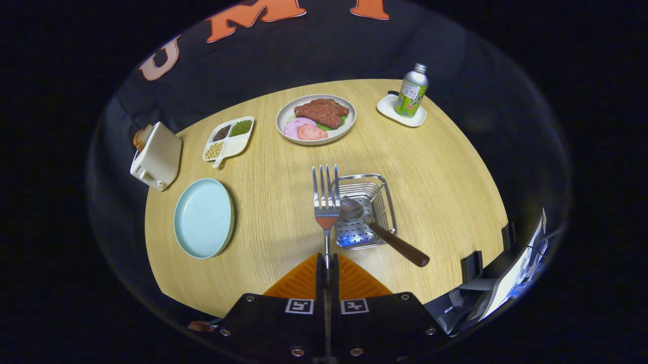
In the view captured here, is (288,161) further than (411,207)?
Yes

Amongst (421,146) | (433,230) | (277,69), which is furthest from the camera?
(277,69)

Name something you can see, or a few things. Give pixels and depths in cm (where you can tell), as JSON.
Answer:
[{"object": "spoon", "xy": [379, 230]}, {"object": "fork", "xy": [325, 202]}, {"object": "wooden counter", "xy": [284, 167], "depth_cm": 34.8}, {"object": "blue plate", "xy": [203, 218], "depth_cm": 30.3}, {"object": "wire cutlery holder", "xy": [369, 208]}]

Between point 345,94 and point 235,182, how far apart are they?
45.3 centimetres

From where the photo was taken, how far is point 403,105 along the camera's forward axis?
0.364 metres

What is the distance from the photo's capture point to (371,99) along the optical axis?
1.450ft

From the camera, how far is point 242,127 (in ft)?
1.349

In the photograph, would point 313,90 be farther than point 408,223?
Yes

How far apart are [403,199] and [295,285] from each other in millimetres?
264

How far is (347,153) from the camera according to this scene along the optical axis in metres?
0.348

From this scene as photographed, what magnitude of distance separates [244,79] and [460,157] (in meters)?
0.809

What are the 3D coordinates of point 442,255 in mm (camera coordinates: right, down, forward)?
(211, 142, 231)

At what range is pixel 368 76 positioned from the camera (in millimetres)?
541

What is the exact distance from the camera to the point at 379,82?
50.5 cm

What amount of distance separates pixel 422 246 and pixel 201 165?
0.600m

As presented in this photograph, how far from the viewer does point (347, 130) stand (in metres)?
0.347

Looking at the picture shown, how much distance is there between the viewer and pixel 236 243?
0.279 metres

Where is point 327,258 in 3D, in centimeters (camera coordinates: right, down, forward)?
(-0.1, 6.9, 13.3)
